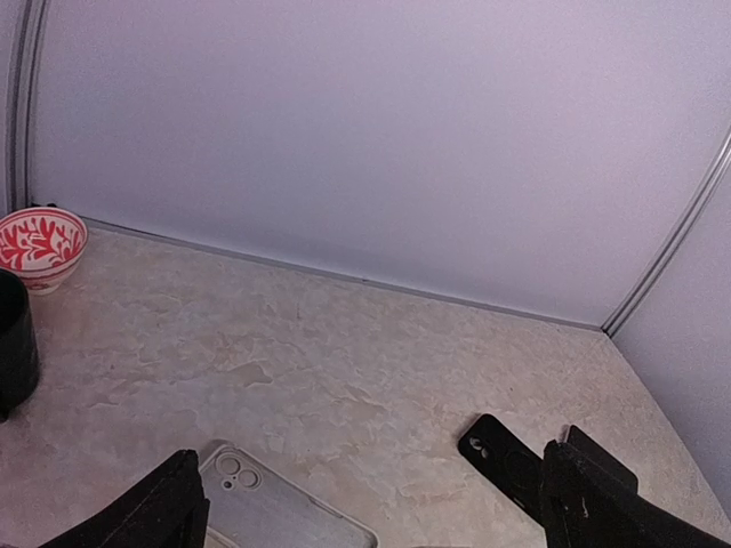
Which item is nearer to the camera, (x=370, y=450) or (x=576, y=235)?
(x=370, y=450)

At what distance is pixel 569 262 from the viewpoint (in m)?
0.708

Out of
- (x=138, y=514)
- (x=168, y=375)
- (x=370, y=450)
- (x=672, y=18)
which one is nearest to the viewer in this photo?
(x=138, y=514)

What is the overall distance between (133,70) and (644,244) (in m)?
0.966

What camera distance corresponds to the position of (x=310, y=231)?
568 millimetres

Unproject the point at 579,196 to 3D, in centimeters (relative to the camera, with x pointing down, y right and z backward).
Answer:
(-13.4, 36.8, -62.3)

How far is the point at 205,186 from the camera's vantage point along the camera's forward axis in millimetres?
494

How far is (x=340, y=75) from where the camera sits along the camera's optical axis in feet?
1.463

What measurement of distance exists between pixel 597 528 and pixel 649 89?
0.724 m

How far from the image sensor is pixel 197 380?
34.2 centimetres

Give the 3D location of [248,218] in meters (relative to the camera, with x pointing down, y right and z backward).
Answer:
(-0.077, -0.163, -0.536)

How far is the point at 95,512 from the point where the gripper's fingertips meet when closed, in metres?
0.252

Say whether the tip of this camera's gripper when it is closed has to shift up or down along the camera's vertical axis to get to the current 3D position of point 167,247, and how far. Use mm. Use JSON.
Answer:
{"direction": "up", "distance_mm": 86}

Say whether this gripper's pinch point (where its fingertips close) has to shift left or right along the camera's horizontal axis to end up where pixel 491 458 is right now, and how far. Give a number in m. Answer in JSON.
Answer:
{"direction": "right", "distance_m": 0.132}

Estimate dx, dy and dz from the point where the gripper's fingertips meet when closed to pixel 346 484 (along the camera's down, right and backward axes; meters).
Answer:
(0.131, -0.019, -0.223)

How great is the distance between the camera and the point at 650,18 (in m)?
0.437

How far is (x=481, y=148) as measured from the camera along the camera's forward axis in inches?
21.26

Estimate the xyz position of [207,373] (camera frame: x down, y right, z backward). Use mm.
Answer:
(94, -151, -354)

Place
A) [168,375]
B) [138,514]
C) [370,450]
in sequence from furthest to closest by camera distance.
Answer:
[370,450] > [168,375] > [138,514]

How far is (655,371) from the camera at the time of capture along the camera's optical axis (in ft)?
2.404

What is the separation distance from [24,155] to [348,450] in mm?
540

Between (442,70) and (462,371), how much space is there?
15.36 inches

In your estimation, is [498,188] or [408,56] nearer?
[408,56]

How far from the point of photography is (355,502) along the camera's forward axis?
0.305 meters

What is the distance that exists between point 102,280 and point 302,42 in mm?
354

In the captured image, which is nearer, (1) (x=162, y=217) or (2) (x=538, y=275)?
(1) (x=162, y=217)

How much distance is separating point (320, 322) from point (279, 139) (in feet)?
0.764
